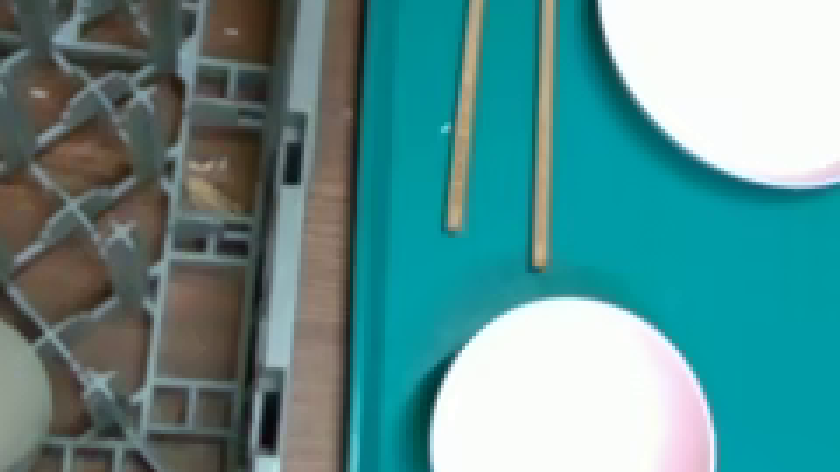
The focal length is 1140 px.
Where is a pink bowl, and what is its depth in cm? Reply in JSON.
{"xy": [575, 449], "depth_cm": 48.0}
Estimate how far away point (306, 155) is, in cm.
41.4
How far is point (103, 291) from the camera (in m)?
0.47
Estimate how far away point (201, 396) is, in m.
0.46
